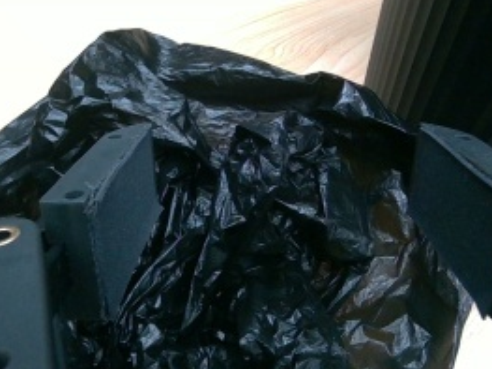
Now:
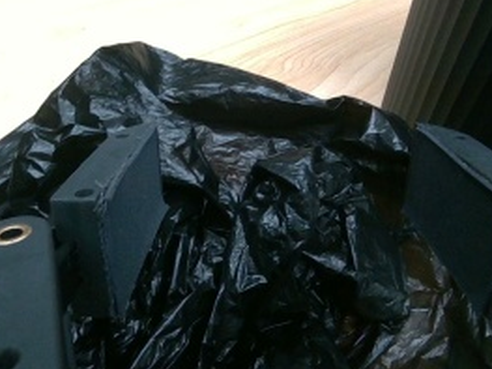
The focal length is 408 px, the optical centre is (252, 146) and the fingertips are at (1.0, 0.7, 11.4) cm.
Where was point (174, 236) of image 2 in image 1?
[170, 189]
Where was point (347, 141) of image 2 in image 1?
[322, 110]
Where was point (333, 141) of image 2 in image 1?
[312, 111]
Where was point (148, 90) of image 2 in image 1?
[147, 69]
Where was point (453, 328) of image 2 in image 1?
[416, 272]
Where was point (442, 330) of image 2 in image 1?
[407, 274]
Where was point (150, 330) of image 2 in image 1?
[149, 263]
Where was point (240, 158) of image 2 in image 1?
[230, 130]
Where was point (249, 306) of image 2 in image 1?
[232, 244]
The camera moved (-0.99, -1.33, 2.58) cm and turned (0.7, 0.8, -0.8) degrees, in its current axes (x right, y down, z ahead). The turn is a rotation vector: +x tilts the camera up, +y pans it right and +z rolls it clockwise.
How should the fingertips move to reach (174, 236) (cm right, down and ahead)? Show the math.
In image 1: (170, 189)
Lens distortion: small
Without the rotation = (170, 189) rotated by (-0.7, -0.8, 0.8) degrees = (163, 193)
Parallax in y = 193 − 236 = -43 px
Pixels from centre = 193 − 146 = 47 px
Depth = (focal length × move down − pixels from centre × move ahead) / parallax = (408 × (-1.33) − 47 × 2.58) / (-43) = (-542.64 − 121.26) / (-43) = -663.9 / (-43) = 15.4 cm
Right of the camera = (x − centre x) × depth / focal length = (174 − 252) × 15.4 / 408 = -2.9 cm
Down from the camera = (y − centre y) × depth / focal length = (236 − 146) × 15.4 / 408 = 3.4 cm
Offset = (right, down, depth) − fingertips = (-2.9, 3.4, 15.4) − (1.0, 0.7, 11.4) = (-3.9, 2.7, 4.0) cm
Between the fingers? no
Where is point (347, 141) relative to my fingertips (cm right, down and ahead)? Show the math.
In image 1: (322, 110)
Lens distortion: small
Without the rotation = (322, 110) rotated by (-0.7, -0.8, 0.8) degrees = (317, 116)
Parallax in x = 317 − 347 = -30 px
Pixels from centre = 317 − 252 = 65 px
Depth = (focal length × move right − pixels from centre × move ahead) / parallax = (408 × (-0.99) − 65 × 2.58) / (-30) = (-403.92 − 167.7) / (-30) = -571.62 / (-30) = 19.1 cm
Right of the camera = (x − centre x) × depth / focal length = (347 − 252) × 19.1 / 408 = 4.4 cm
Down from the camera = (y − centre y) × depth / focal length = (141 − 146) × 19.1 / 408 = -0.2 cm
Offset = (right, down, depth) − fingertips = (4.4, -0.2, 19.1) − (1.0, 0.7, 11.4) = (3.4, -0.9, 7.7) cm
Between the fingers? no
